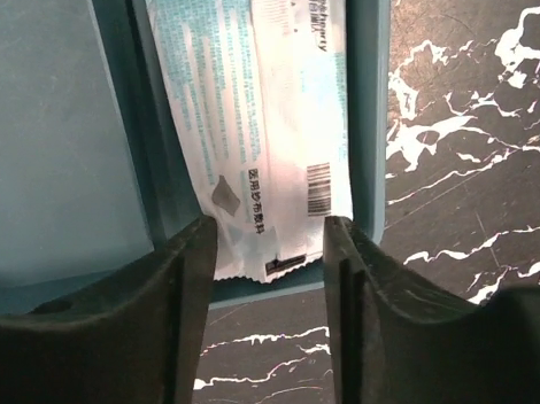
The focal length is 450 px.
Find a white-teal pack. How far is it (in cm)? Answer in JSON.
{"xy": [251, 43], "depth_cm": 12.8}
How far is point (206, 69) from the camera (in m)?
0.129
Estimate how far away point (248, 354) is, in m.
0.209
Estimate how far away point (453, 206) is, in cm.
19.7
